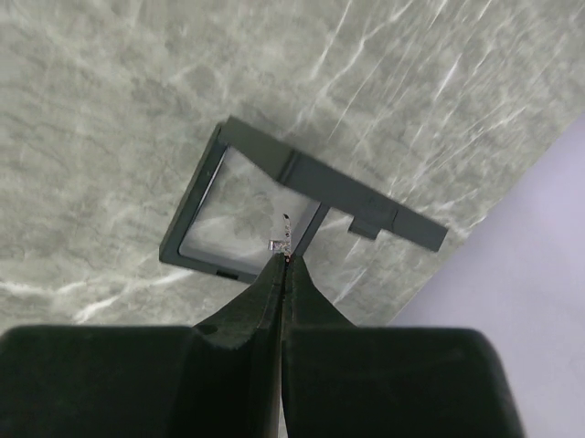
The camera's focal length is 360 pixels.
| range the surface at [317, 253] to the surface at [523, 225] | 18.2cm |
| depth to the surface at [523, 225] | 28.2cm |
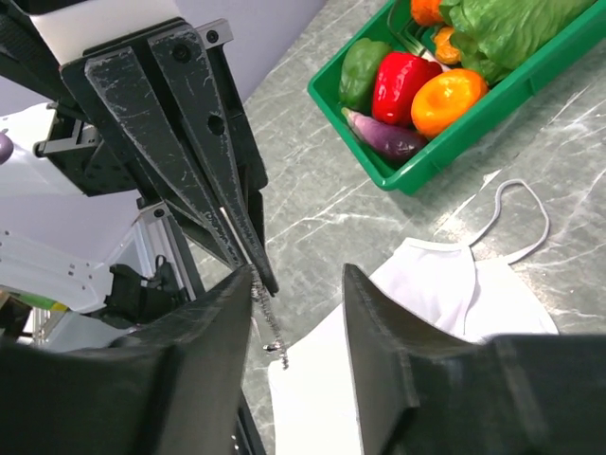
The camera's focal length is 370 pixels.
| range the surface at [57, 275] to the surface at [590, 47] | 67.6cm |
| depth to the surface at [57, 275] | 47.7cm |
